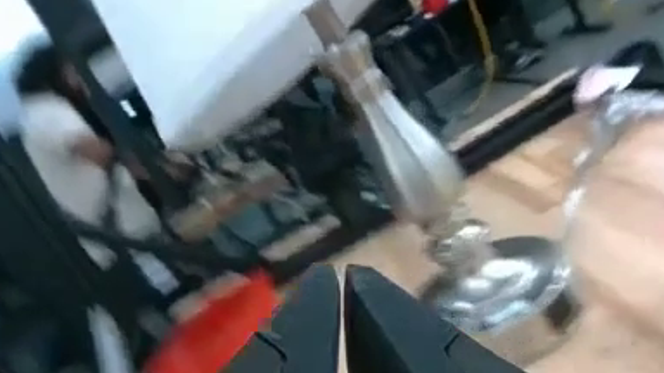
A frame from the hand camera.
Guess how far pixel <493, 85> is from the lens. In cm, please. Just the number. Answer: 418.2
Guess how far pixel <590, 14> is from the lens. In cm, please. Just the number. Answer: 422.1
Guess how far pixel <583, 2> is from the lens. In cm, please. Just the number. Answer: 432.2
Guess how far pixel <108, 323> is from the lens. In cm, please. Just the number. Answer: 74.2
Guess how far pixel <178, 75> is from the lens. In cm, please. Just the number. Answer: 31.2
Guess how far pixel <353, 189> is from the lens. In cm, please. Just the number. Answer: 76.3
